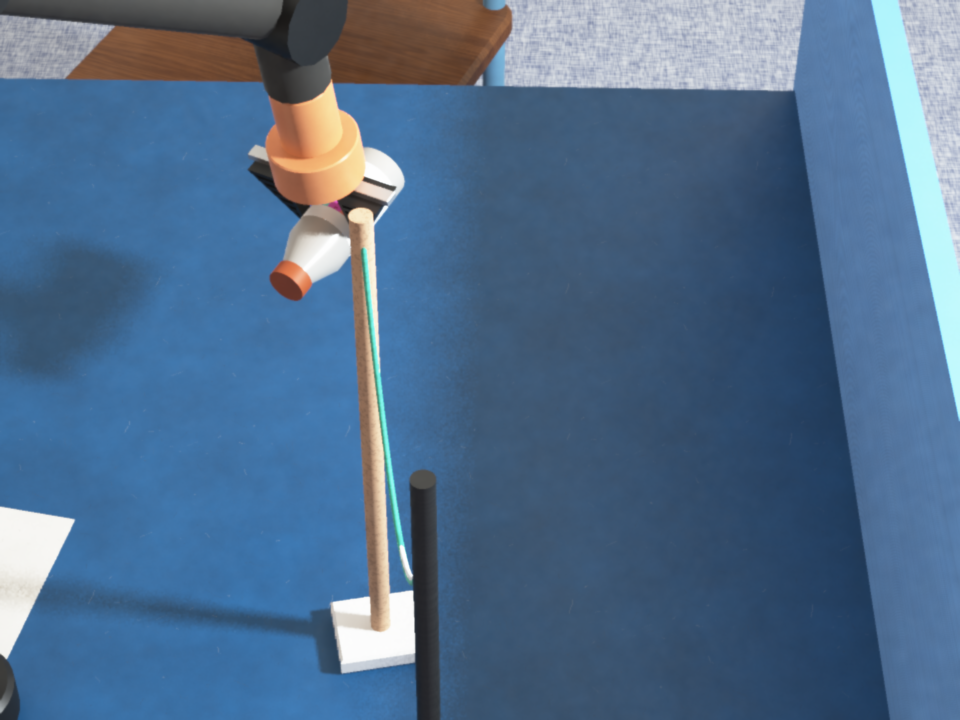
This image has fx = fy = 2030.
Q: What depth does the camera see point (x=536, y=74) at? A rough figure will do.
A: 3.2 m or so.
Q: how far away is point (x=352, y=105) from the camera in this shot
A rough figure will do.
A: About 2.0 m from the camera.
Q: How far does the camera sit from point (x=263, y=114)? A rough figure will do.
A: Maybe 2.0 m.
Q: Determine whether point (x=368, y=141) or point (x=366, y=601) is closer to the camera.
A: Point (x=366, y=601) is the nearer one.
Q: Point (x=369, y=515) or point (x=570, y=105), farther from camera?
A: Point (x=570, y=105), it's more distant.
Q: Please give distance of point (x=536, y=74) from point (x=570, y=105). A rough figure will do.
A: About 1.2 m apart.
